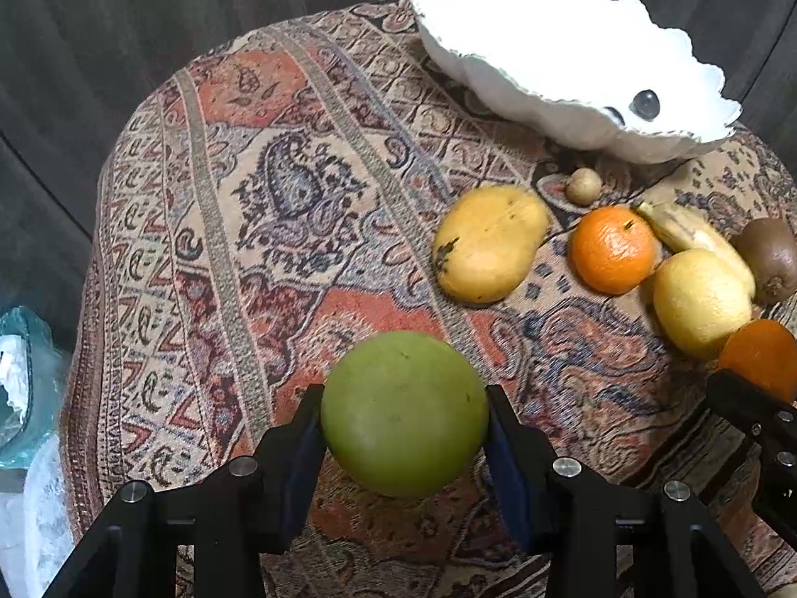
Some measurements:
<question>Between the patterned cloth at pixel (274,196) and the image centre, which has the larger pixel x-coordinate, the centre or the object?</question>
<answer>the centre</answer>
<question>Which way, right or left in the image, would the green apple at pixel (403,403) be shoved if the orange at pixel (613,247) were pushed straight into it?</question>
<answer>left</answer>
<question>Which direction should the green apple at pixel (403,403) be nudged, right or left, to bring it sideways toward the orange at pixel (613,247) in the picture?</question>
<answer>right</answer>
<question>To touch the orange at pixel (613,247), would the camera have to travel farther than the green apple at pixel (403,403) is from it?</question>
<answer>yes</answer>
